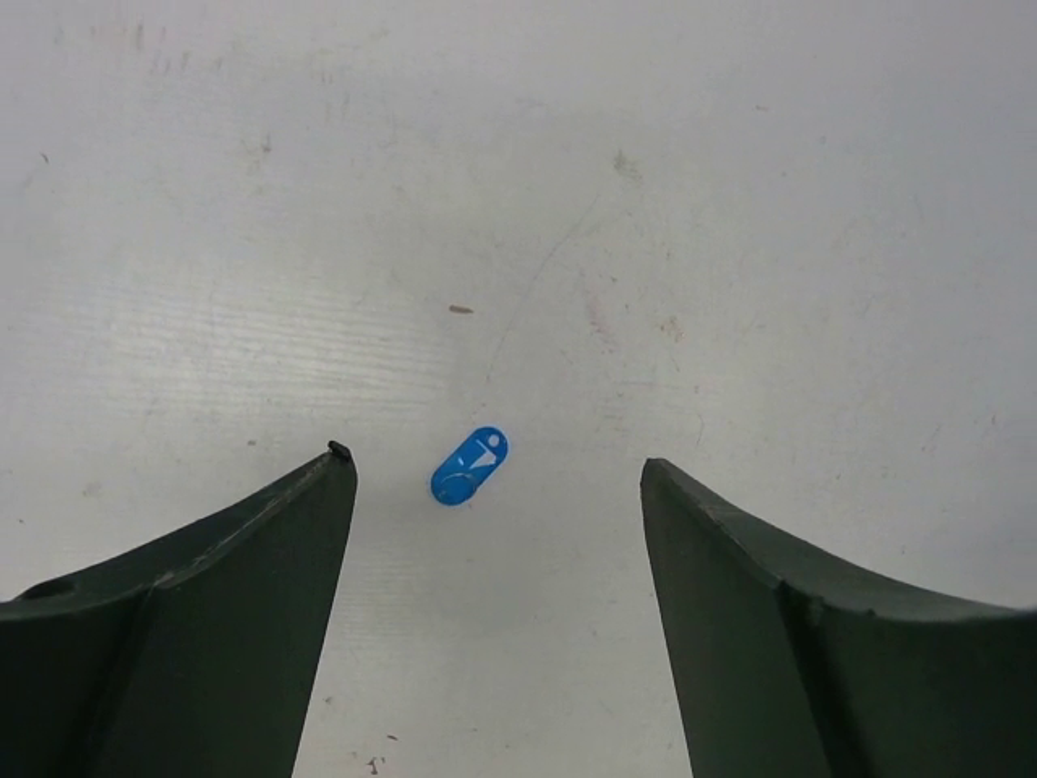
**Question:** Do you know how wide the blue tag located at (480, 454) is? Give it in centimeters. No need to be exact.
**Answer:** 2 cm.

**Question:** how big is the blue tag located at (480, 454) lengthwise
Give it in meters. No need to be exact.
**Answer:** 0.05 m.

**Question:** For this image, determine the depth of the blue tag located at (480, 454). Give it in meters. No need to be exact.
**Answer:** 0.34 m.

